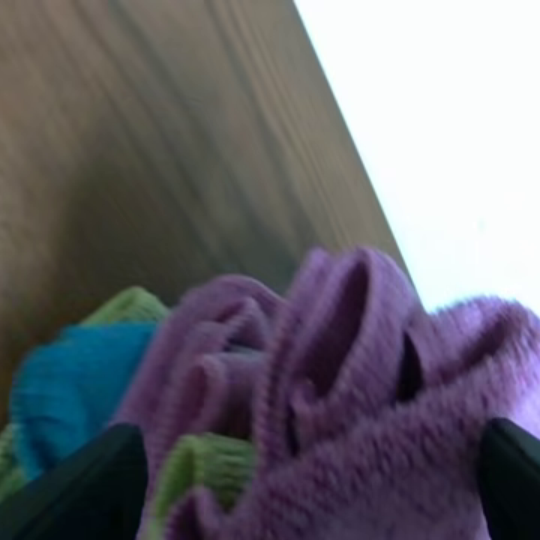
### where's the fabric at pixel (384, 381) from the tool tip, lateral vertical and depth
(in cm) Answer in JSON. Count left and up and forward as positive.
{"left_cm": -1.7, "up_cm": 1.1, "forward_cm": 0.5}

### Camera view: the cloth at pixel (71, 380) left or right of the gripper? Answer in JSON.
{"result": "left"}

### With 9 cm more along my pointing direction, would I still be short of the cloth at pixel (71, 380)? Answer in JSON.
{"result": false}

